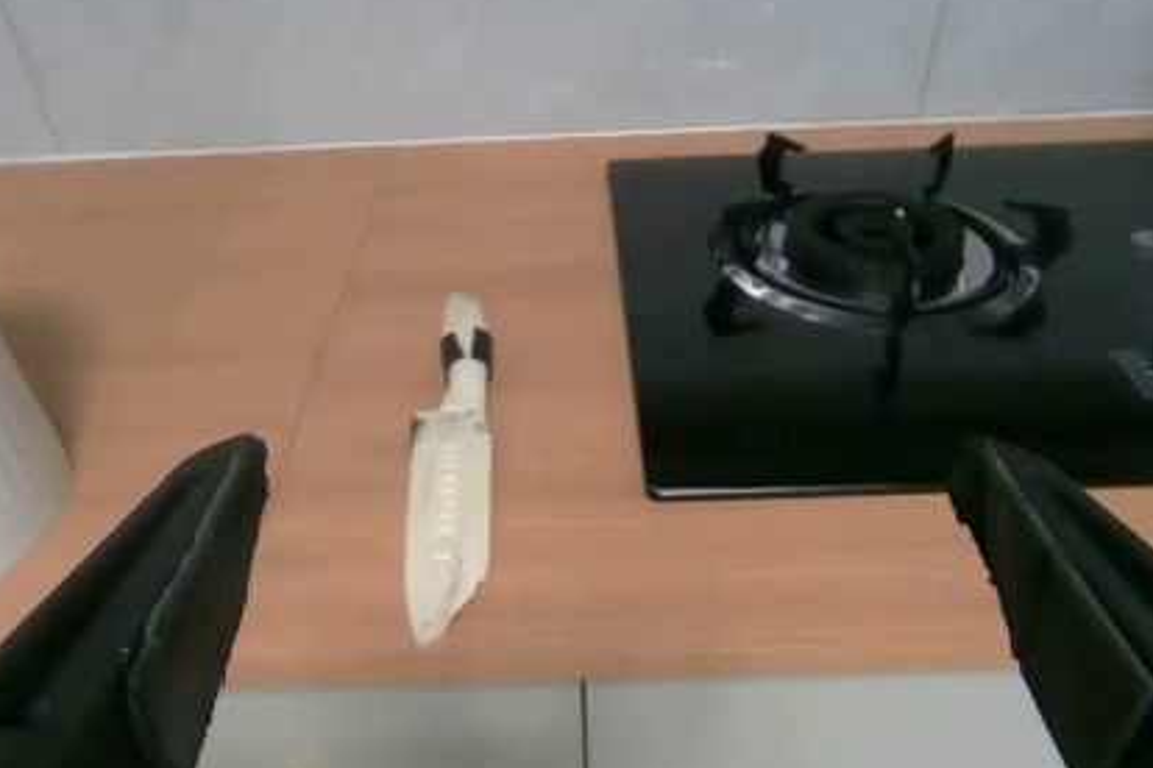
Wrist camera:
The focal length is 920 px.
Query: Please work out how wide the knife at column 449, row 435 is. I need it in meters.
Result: Just about 0.039 meters.
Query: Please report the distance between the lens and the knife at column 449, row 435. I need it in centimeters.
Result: I'd estimate 47.1 centimeters.
